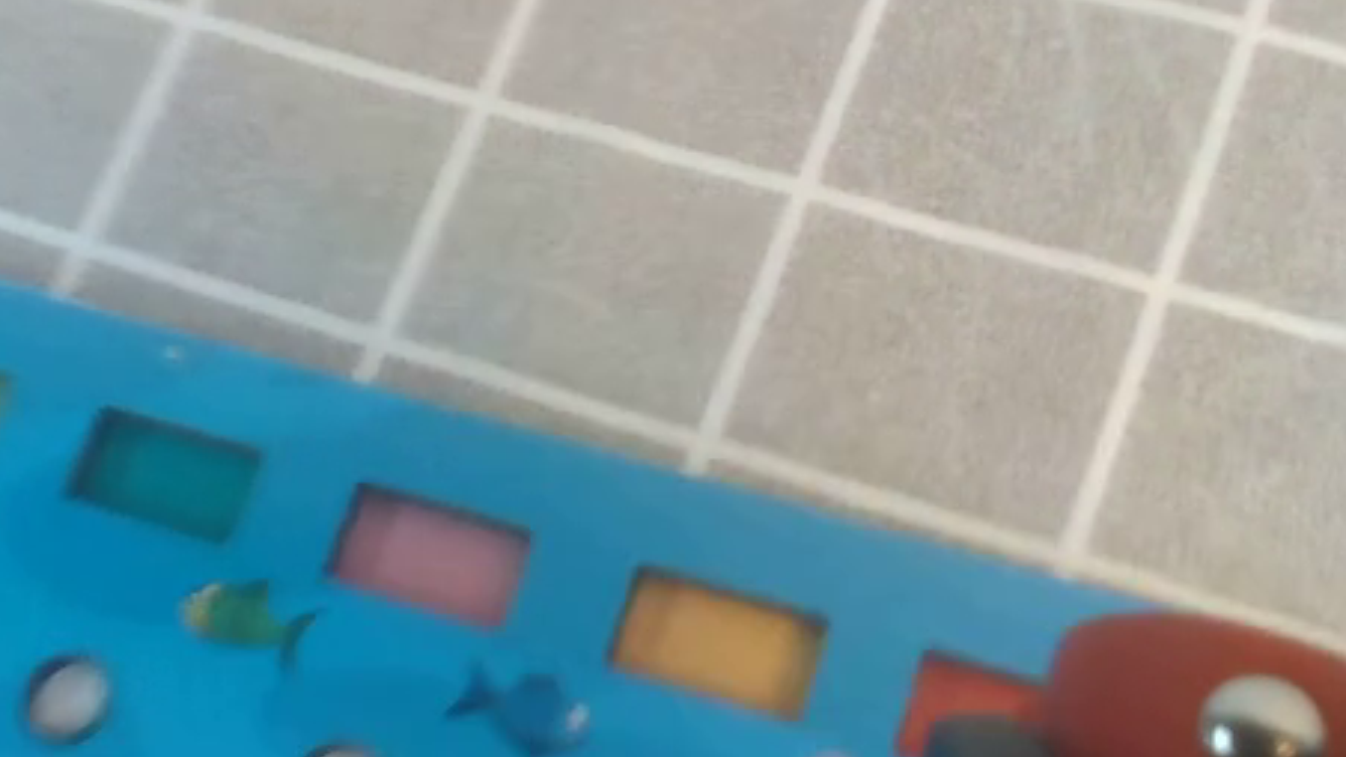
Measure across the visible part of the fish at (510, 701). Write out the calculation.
Actual span ~ 1.6 cm
Opposite edges: (472, 681), (582, 740)
Span in the image = sqrt((582 - 472)**2 + (740 - 681)**2) = 125 px
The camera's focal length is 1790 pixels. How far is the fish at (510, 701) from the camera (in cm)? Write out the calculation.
Depth = focal length * actual span / span in the image = 1790 * 1.6 / 125 = 22.9 cm
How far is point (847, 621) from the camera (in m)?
0.222
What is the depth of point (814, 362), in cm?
23.9
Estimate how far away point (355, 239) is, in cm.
25.5
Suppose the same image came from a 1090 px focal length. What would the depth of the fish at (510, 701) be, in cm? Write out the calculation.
Depth = focal length * actual span / span in the image = 1090 * 1.6 / 125 = 14.0 cm
